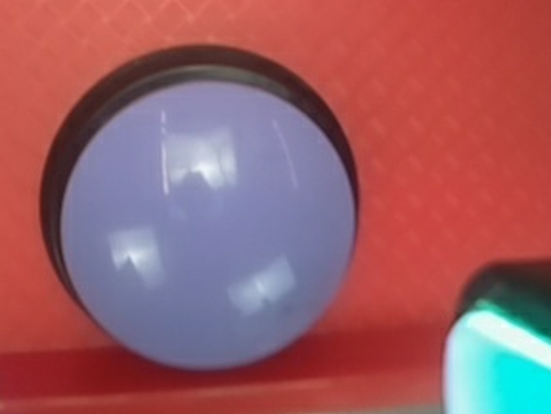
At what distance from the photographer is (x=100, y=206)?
0.15m

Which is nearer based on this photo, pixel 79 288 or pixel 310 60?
pixel 79 288

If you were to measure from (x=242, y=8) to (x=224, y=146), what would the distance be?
49 mm

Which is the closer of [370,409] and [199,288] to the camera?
[199,288]

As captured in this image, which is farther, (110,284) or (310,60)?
(310,60)

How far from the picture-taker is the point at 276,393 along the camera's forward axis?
0.18 meters

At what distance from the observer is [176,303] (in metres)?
0.15

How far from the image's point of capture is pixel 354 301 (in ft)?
0.65

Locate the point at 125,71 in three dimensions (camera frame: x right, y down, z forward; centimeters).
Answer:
(-3.9, -3.4, 15.9)

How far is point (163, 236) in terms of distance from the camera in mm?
150

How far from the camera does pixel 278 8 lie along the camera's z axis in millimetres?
176

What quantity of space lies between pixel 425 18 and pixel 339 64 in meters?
0.03

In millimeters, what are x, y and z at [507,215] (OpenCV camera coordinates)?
(73, 3, 203)

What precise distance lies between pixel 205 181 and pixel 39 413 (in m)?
0.08

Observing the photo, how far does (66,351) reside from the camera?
0.19 m

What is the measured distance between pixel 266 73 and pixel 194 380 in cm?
8.9

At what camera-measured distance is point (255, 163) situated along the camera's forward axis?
0.496ft

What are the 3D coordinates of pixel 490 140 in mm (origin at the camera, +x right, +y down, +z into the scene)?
(66, -20, 197)

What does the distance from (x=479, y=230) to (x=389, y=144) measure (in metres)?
0.04

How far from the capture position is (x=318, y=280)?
6.34 inches

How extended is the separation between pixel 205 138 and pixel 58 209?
0.04 meters
